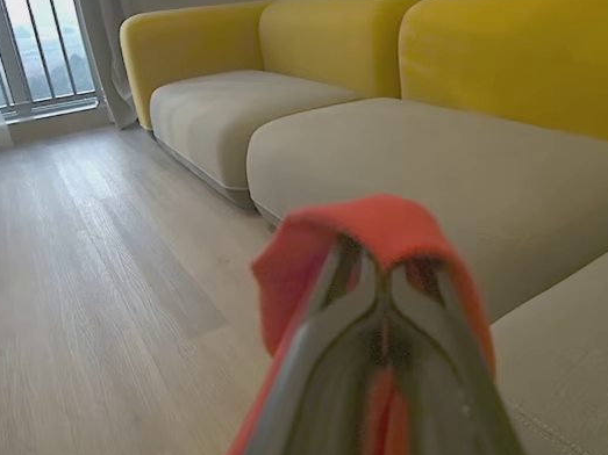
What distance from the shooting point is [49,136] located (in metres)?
3.65

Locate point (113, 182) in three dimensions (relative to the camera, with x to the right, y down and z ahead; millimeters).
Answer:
(-822, -205, 2628)

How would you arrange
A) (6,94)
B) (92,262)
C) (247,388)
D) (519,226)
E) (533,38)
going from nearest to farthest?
(519,226)
(247,388)
(533,38)
(92,262)
(6,94)

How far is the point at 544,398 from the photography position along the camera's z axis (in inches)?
22.03

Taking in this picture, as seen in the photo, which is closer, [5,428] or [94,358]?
[5,428]

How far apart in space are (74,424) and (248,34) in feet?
7.19

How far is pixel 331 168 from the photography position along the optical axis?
1.36 metres

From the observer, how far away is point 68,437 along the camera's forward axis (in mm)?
1198

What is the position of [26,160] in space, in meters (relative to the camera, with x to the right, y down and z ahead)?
(-1.447, -0.365, 3.209)

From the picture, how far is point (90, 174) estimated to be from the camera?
278.6 centimetres

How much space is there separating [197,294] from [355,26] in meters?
1.16

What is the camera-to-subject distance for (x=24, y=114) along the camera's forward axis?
370.2 cm

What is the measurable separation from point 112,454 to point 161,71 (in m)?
2.16

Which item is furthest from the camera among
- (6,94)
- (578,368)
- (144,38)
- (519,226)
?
(6,94)

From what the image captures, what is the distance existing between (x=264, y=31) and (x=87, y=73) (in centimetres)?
148.8

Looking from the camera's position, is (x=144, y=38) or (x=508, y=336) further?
(x=144, y=38)

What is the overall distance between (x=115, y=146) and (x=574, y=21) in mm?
2563

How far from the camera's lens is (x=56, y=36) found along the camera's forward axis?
367.9cm

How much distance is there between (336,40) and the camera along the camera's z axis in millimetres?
2244

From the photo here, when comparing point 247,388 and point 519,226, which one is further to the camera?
point 247,388

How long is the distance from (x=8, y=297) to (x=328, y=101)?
3.661ft

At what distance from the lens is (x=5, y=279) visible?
6.201ft

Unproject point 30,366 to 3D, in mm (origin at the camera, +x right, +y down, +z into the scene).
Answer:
(-613, 308, 1443)
